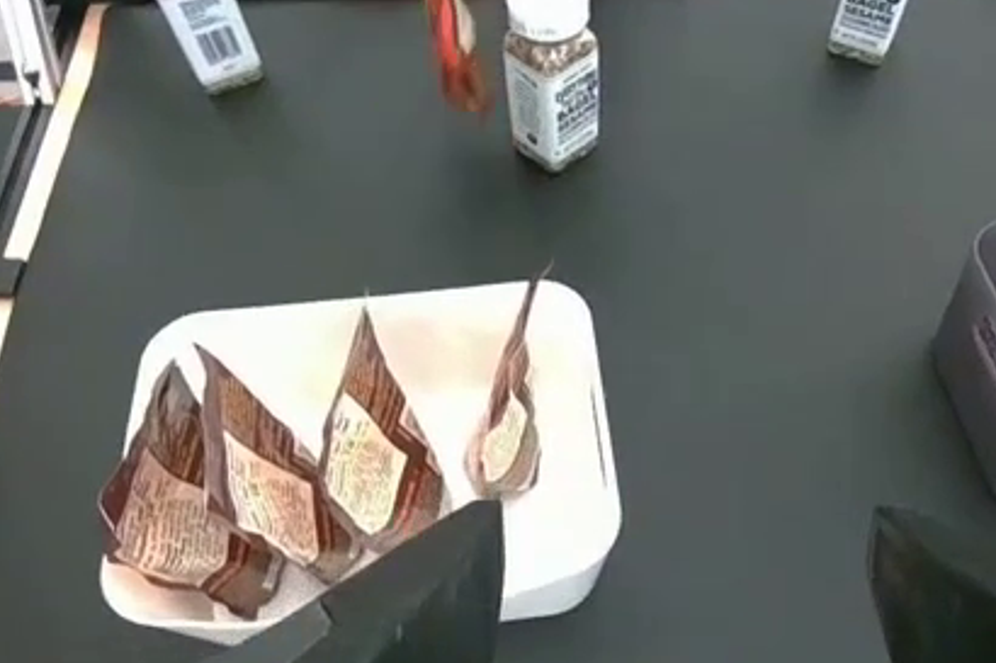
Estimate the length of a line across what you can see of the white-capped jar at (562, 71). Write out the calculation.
Physical span ~ 5.4 cm
Edge pixels: (506, 71), (598, 71)
Apparent span = 598 - 506 = 92 px
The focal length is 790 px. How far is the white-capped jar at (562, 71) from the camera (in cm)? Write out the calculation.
Depth = focal length * physical span / apparent span = 790 * 5.4 / 92 = 46.4 cm
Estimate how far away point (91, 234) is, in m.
0.473
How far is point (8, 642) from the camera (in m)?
0.353
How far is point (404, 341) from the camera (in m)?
0.368
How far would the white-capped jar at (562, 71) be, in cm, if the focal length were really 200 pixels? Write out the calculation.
Depth = focal length * physical span / apparent span = 200 * 5.4 / 92 = 11.7 cm
